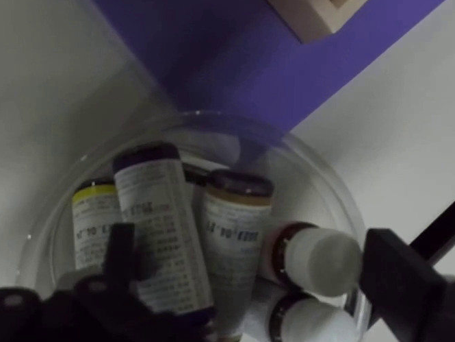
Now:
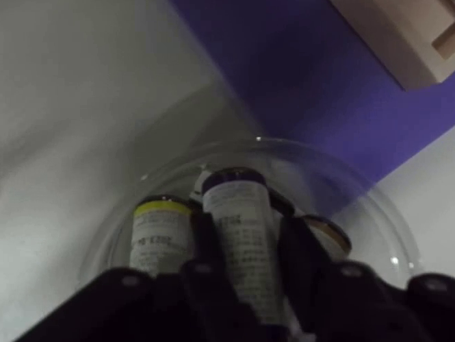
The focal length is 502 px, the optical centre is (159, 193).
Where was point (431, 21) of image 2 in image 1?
out of view
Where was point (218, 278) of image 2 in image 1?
on the gripper
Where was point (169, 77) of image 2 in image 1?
[61, 36]
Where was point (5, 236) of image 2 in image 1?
out of view
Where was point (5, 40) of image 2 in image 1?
out of view
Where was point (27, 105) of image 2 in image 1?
out of view
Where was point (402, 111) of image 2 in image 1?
[302, 64]
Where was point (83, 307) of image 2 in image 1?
on the gripper
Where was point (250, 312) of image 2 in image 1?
on the gripper
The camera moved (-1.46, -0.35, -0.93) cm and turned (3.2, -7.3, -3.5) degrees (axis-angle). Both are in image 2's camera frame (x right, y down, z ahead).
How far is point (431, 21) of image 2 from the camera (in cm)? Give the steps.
Match in image 1: out of view, so can't triangulate
Depth: about 23.0 cm
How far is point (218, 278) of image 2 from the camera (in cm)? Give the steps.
Match in image 1: it moves with the camera, so can't triangulate
Depth: about 12.3 cm
